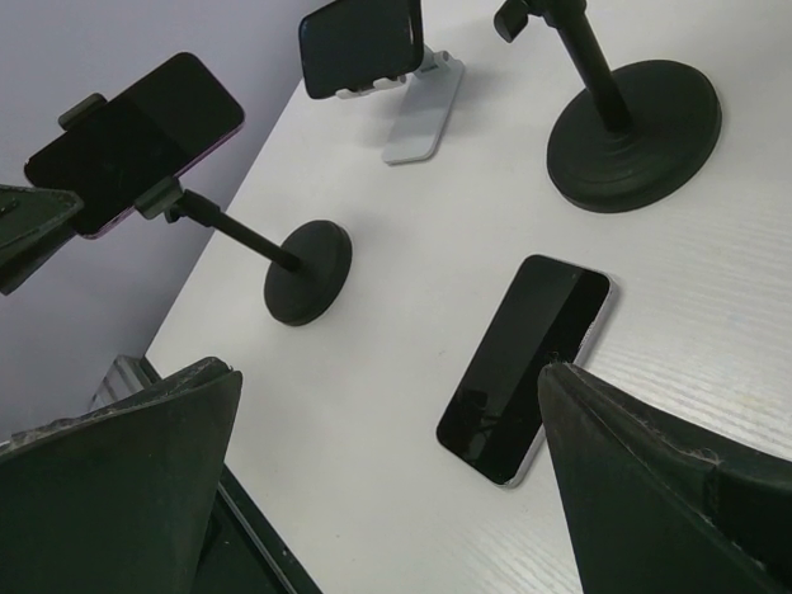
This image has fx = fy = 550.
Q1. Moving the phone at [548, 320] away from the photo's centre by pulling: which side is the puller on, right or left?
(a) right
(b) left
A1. a

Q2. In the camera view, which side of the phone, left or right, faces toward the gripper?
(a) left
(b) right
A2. a

